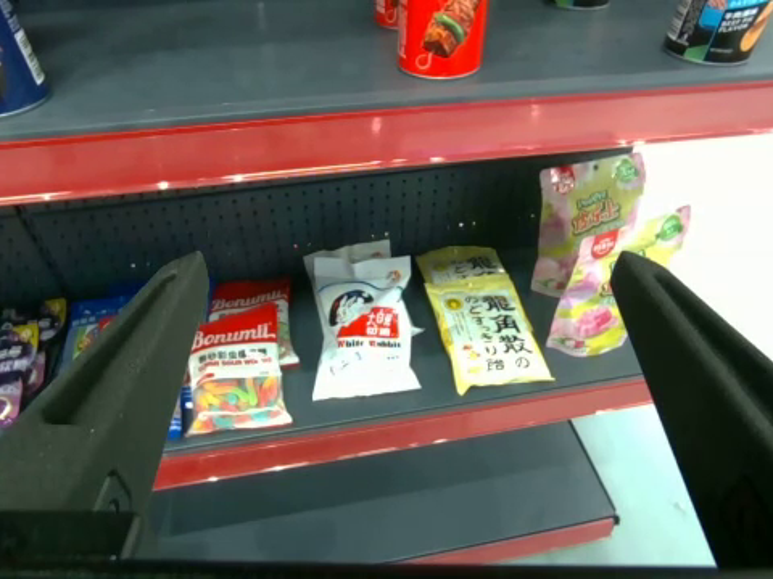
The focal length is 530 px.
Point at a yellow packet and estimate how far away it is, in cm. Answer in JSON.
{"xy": [493, 351], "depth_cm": 74.9}
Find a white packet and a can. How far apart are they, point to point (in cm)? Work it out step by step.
White packet: at (358, 288), depth ≈ 76.1 cm
Can: at (440, 23), depth ≈ 37.2 cm
Difference in the image plane ≈ 19.9 cm
Depth difference = 76.1 - 37.2 = 38.9 cm
Total distance = √(difference in the image plane² + depth difference²) = √(19.9² + 38.9²) = 43.7 cm
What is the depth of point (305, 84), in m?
0.399
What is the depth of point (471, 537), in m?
1.017
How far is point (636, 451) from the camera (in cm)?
123.4
